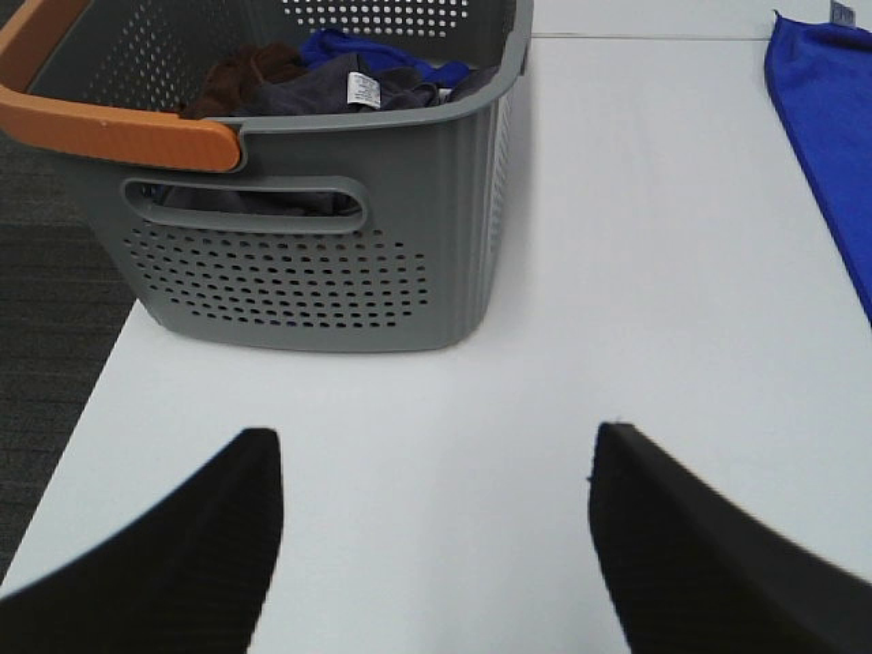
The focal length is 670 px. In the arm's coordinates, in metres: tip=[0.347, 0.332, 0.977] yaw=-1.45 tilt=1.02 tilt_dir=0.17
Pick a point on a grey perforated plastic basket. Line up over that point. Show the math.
Grey perforated plastic basket: at (395, 275)
Going straight down, the gripper lands: below the image
Offset right in the image ~ -0.029 m
Offset up in the image ~ 0.185 m
Image right, in the arm's axes = (cos(yaw), sin(yaw)) = (cos(-1.45), sin(-1.45)) = (0.121, -0.993)
Image up, in the arm's axes = (-sin(yaw), cos(yaw)) = (0.993, 0.121)
Move = offset right * image right + offset up * image up = -0.029 * (0.121, -0.993) + 0.185 * (0.993, 0.121) = (0.180, 0.051) m
New position = tip + move = (0.347, 0.332) + (0.180, 0.051) = (0.527, 0.383) m
Distance to move = sqrt(0.180**2 + 0.051**2) = 0.187 m
Lined up before the move (within 0.02 m)? 0.187 >= 0.02, so no
